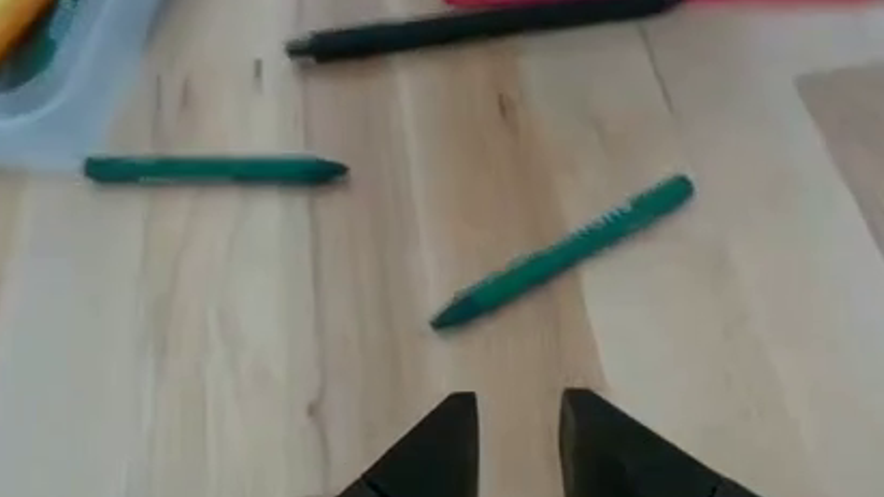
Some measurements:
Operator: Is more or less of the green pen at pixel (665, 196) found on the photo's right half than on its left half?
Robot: More.
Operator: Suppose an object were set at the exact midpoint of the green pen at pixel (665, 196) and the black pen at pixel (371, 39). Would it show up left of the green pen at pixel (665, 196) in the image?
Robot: Yes.
